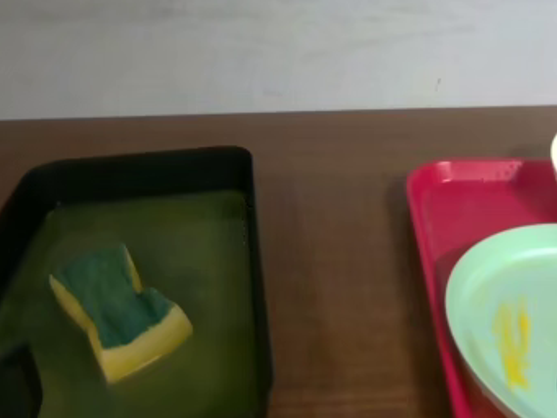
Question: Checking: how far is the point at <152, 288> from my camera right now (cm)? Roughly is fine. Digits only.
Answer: 37

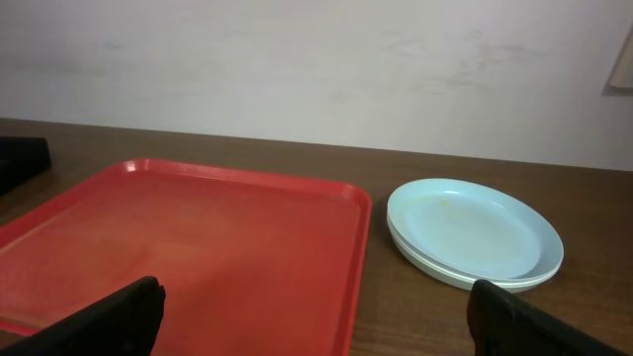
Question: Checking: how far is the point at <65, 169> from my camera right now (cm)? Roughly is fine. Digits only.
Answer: 53

